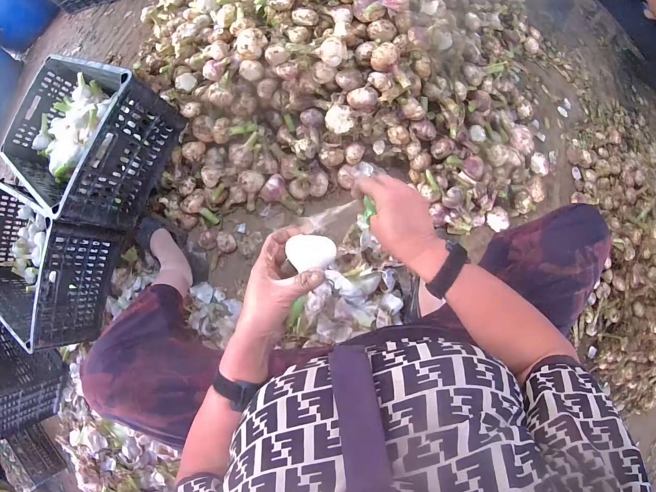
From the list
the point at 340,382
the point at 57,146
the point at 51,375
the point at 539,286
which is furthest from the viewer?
the point at 51,375

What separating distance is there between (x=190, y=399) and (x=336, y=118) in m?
0.538

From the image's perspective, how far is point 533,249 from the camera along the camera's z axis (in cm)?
39.6

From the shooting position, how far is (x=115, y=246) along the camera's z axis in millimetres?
588

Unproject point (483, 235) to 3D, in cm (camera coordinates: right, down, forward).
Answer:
(39.0, -3.0, 71.5)

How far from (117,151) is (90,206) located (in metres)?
0.116

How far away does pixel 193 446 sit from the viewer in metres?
0.280

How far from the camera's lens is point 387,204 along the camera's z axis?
13.63 inches

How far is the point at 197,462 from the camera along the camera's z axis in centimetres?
26.8

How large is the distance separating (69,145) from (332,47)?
1.941 ft

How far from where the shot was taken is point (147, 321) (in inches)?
15.62

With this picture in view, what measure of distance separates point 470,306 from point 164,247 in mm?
598

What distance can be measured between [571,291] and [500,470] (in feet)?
1.112

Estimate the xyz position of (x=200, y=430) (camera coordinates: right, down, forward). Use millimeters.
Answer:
(-140, 211, 290)

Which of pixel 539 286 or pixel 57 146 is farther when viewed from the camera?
pixel 57 146

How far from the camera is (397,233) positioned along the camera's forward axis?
344mm

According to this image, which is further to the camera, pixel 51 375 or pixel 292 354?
pixel 51 375

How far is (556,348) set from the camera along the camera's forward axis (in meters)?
0.259

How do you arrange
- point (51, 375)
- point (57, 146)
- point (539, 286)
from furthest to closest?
point (51, 375) → point (57, 146) → point (539, 286)

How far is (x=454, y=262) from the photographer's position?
325 mm

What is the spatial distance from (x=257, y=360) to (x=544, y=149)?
91.8 centimetres

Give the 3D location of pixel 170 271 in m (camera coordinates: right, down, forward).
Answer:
(-0.318, 0.050, 0.575)
